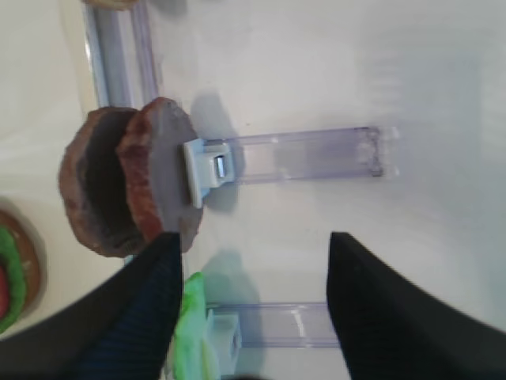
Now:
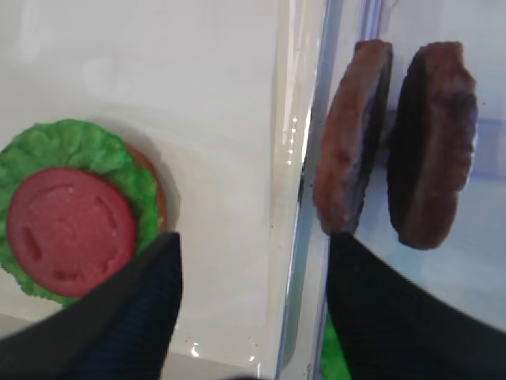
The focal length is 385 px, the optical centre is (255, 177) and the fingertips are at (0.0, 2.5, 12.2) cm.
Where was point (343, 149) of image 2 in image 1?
[69, 198]
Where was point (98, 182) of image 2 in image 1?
out of view
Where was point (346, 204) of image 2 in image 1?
[91, 235]
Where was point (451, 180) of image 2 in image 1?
[144, 207]
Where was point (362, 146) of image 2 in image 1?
[85, 193]
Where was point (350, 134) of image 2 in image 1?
[70, 187]
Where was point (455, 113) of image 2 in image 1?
[129, 161]
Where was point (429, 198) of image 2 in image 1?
[139, 220]
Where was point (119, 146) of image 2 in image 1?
out of view
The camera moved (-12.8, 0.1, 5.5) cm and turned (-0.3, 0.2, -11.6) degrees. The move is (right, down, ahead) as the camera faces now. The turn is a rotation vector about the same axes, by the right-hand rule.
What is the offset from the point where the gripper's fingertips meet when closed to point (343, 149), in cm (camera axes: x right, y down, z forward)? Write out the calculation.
Match in image 1: (69, 198)
Lens distortion: small
Without the rotation = (69, 198) rotated by (0.3, -0.2, 11.6) degrees = (67, 158)
Parallax in x = 67 - 343 = -276 px
Pixels from centre = 67 - 255 = -188 px
Depth = (focal length × move right - pixels from centre × move ahead) / parallax = (385 × (-12.8) - (-188) × 5.5) / (-276) = (-4928 - (-1034)) / (-276) = -3894 / (-276) = 14.1 cm
Right of the camera = (x - centre x) × depth / focal length = (343 - 255) × 14.1 / 385 = 3.2 cm
Down from the camera = (y - centre y) × depth / focal length = (149 - 177) × 14.1 / 385 = -1.0 cm
Offset = (right, down, depth) - fingertips = (3.2, -1.0, 14.1) - (0.0, 2.5, 12.2) = (3.2, -3.5, 1.9) cm
Between the fingers? no
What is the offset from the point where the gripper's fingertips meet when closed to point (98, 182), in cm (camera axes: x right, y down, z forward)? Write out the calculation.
Match in image 1: out of view, so can't triangulate
Depth ≈ 23.6 cm
Right of the camera = (x - centre x) × depth / focal length = (98 - 255) × 23.6 / 385 = -9.6 cm
Down from the camera = (y - centre y) × depth / focal length = (182 - 177) × 23.6 / 385 = 0.3 cm
Offset = (right, down, depth) - fingertips = (-9.6, 0.3, 23.6) - (0.0, 2.5, 12.2) = (-9.6, -2.2, 11.4) cm
Between the fingers? no
